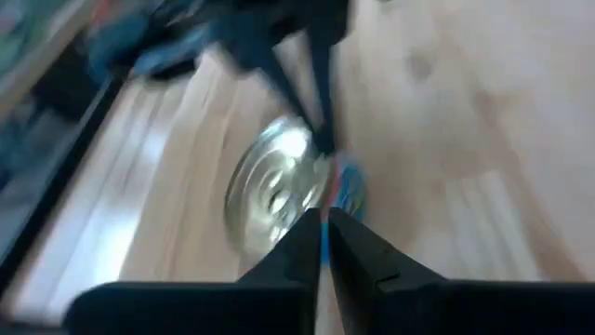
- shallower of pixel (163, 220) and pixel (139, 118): Pixel (163, 220).
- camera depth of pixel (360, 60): 0.28 m.
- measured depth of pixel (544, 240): 0.15 m.
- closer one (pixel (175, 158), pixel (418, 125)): Pixel (418, 125).
